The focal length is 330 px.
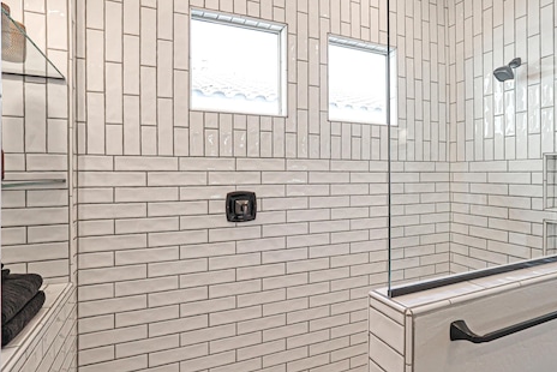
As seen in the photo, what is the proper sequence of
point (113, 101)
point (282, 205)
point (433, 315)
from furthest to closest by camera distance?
point (282, 205) → point (113, 101) → point (433, 315)

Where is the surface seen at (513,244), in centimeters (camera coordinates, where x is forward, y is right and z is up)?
(163, 124, -31)

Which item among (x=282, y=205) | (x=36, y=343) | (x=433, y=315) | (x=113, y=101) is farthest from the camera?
(x=282, y=205)

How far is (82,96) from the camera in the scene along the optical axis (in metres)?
1.55

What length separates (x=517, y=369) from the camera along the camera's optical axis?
830 mm

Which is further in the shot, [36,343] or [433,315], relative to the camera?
[36,343]

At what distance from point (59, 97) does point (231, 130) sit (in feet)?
2.41

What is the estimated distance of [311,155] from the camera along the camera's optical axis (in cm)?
192

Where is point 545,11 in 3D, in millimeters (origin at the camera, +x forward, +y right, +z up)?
(1579, 1436, 939)

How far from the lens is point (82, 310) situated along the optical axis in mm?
1593

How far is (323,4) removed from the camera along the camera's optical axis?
1.88 m

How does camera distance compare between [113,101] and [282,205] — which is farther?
[282,205]

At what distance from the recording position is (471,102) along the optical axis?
1.94 metres

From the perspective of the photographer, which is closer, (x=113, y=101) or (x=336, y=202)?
(x=113, y=101)

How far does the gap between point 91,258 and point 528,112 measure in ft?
7.78

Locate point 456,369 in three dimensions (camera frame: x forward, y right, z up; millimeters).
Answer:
(755, 422, -430)

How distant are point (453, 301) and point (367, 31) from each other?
179 centimetres

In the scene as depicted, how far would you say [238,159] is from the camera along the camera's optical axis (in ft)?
5.83

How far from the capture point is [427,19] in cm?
194

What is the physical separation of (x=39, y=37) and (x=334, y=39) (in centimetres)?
146

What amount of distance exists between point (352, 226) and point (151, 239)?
3.69 feet

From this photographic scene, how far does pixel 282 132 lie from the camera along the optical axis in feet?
6.07

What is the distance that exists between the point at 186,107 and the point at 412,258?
1261 mm
